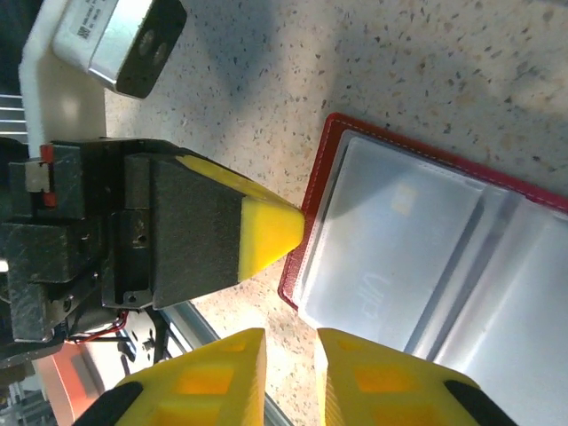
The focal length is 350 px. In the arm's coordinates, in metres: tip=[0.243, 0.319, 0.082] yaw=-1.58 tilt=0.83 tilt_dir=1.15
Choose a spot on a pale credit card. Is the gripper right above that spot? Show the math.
Pale credit card: pixel (390, 257)
Going straight down, the gripper lands at: (402, 285)
Error right in the image ≈ -0.005 m
Error up in the image ≈ 0.010 m
Image right, in the arm's axes = (cos(yaw), sin(yaw)) = (cos(-1.58), sin(-1.58)) = (-0.009, -1.000)
Image up, in the arm's axes = (-sin(yaw), cos(yaw)) = (1.000, -0.009)
Move = error right * image right + error up * image up = -0.005 * (-0.009, -1.000) + 0.010 * (1.000, -0.009) = (0.010, 0.005) m
Goal = tip + move = (0.243, 0.319) + (0.010, 0.005) = (0.253, 0.324) m
Length of the move = sqrt(0.010^2 + 0.005^2) = 0.011 m
Lined up (within 0.02 m)? 0.011 < 0.02, so yes
